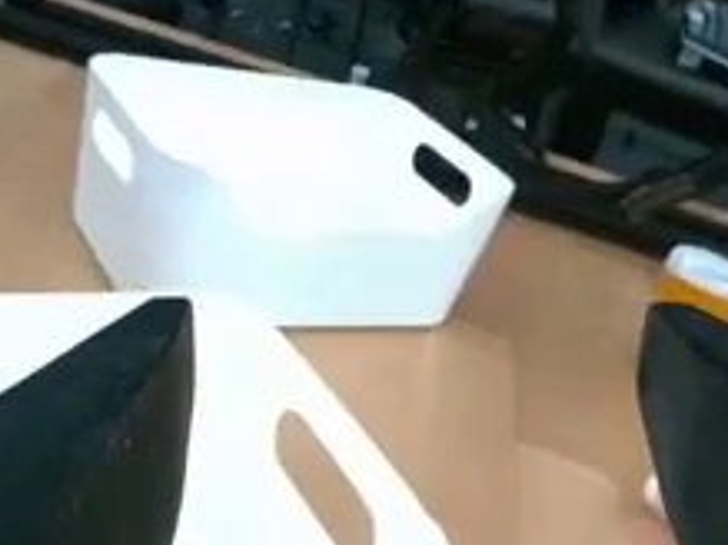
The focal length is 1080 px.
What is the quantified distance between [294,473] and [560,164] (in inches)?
24.23

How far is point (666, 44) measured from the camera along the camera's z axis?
1161 mm

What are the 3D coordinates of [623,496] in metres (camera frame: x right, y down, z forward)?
(0.111, 0.095, 0.478)

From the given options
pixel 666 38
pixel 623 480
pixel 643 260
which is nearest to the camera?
pixel 623 480

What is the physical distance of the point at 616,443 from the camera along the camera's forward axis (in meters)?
0.517

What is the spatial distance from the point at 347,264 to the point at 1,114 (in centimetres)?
27.7

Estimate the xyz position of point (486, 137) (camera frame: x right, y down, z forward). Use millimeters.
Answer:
(87, -97, 768)

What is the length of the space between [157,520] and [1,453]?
0.025m

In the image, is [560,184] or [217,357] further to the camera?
[560,184]

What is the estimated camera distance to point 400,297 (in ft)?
1.712

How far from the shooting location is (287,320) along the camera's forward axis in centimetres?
49.7

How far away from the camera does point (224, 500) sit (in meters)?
0.347

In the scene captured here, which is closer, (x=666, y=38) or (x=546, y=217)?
(x=546, y=217)

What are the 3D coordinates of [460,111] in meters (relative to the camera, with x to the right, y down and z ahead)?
(0.067, -0.114, 0.755)

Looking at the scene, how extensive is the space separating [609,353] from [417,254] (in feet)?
0.504

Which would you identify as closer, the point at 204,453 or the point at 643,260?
the point at 204,453

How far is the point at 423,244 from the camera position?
1.662 ft

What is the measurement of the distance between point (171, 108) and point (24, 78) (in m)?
0.216

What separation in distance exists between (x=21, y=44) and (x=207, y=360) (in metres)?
0.512

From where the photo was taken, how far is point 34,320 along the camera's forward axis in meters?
0.305

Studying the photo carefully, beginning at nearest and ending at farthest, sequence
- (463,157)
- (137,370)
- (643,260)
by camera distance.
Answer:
(137,370) → (463,157) → (643,260)

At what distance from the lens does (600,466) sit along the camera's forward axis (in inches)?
19.43

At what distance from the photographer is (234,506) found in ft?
1.124
